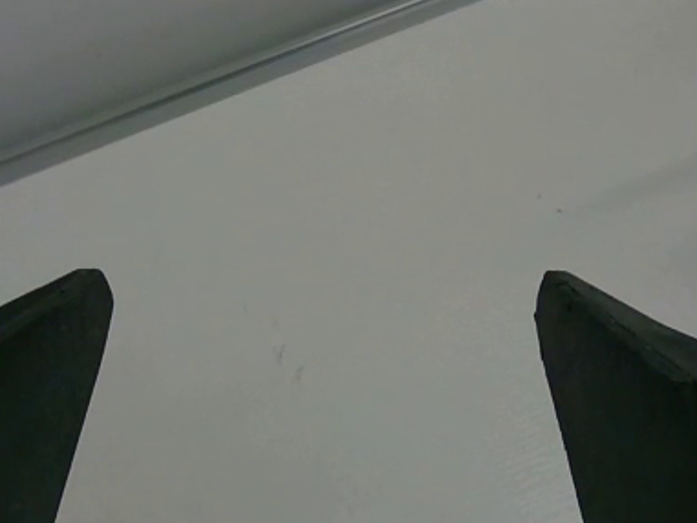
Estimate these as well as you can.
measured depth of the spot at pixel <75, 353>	13.4cm
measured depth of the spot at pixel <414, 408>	37.7cm
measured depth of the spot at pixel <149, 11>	52.7cm
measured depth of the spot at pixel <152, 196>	48.9cm
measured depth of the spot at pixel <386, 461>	36.6cm
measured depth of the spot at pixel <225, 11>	54.9cm
